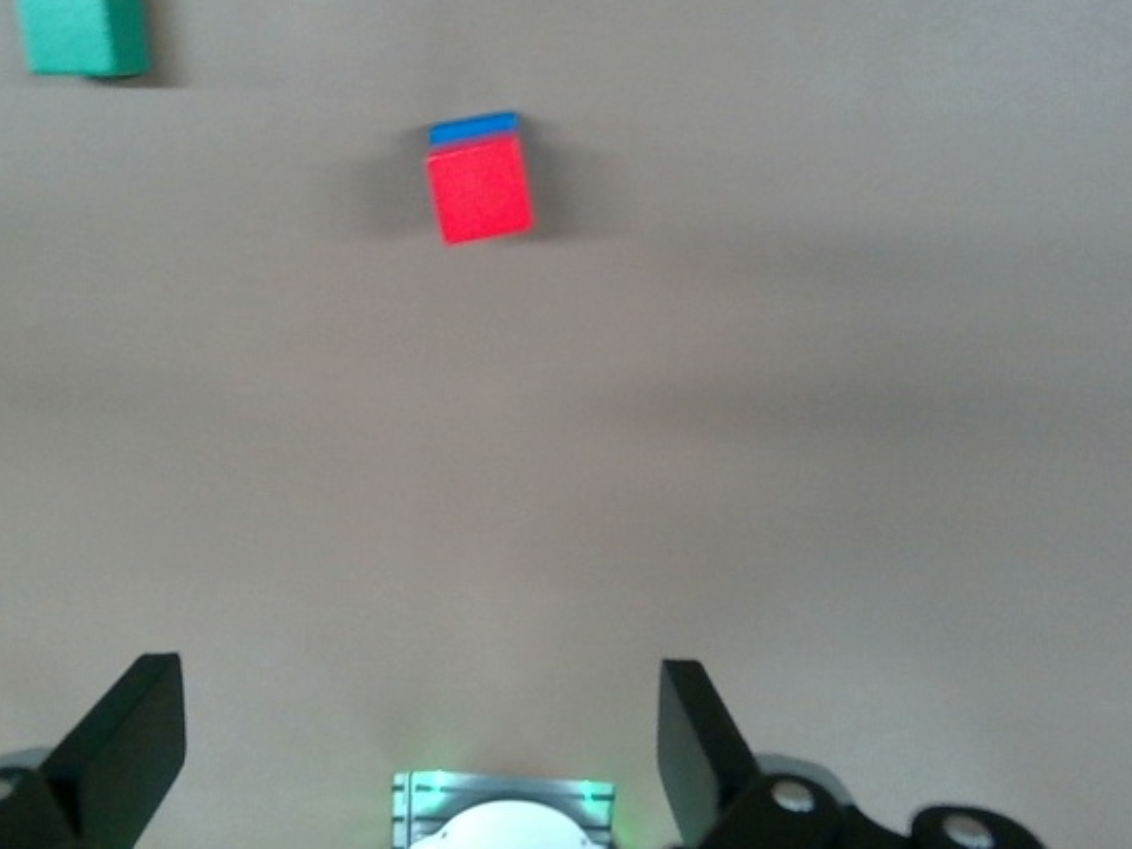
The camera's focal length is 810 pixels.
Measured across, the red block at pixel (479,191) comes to 49 millimeters.
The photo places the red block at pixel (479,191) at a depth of 428 millimeters.
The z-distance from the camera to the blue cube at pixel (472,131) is 454 millimeters.
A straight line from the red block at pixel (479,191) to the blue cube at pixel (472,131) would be 48 millimeters long.
